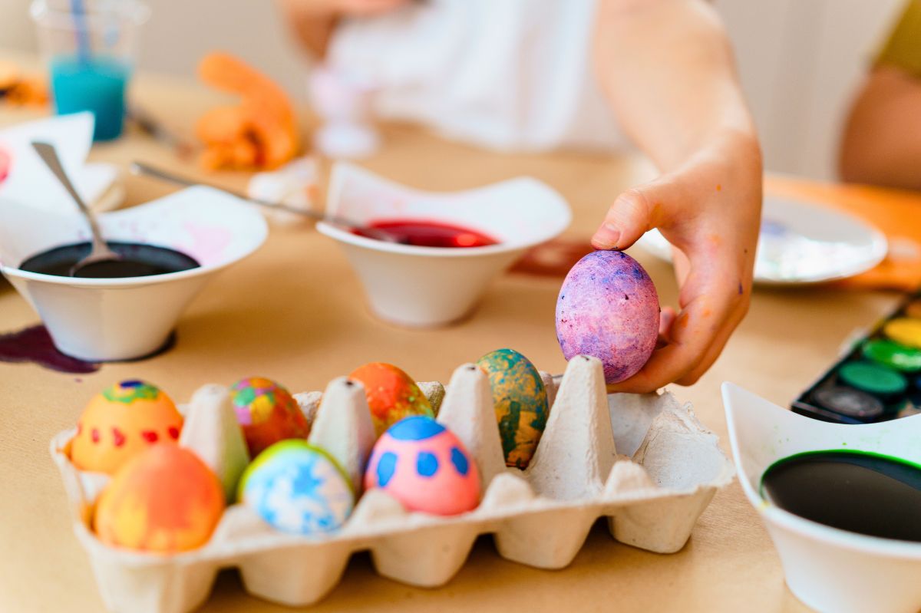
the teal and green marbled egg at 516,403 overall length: 51mm.
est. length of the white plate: 162mm.
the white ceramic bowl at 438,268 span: 135mm.
